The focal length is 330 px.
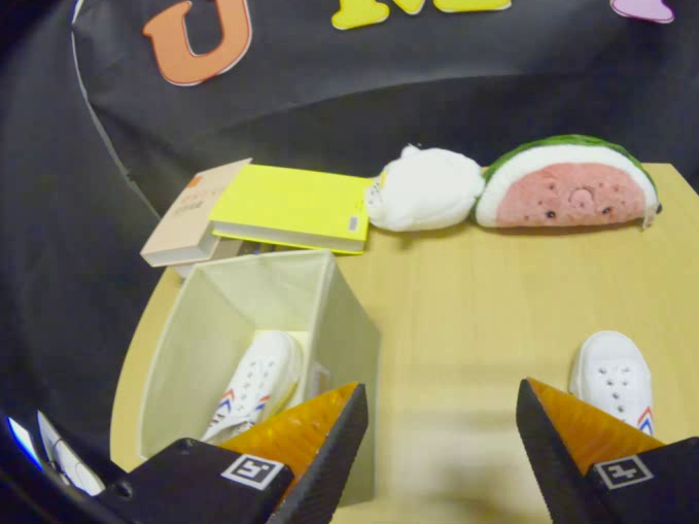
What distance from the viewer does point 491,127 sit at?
0.516 m

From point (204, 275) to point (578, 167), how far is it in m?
0.514

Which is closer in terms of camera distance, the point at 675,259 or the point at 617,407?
the point at 617,407

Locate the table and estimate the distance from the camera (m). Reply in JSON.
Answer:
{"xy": [498, 311], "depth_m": 0.363}

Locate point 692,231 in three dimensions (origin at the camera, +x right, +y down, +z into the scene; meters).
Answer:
(0.533, -0.057, 0.310)

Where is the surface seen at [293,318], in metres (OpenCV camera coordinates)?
(-0.078, 0.086, 0.442)

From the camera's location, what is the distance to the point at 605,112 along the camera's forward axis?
0.411 m

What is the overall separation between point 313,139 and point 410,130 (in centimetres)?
19.4

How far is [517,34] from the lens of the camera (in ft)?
1.152

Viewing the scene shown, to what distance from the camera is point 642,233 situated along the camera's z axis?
35.4cm

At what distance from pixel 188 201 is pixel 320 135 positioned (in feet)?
1.055

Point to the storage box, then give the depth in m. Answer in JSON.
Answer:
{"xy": [333, 311], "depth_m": 0.293}

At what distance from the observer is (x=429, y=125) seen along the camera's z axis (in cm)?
54.5

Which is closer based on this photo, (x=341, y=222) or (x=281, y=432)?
(x=281, y=432)

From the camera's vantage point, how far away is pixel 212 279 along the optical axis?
0.413 meters

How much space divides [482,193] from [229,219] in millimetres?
404

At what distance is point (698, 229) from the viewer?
0.307 metres

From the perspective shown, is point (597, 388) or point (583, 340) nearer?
point (597, 388)

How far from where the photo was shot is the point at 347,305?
329 millimetres
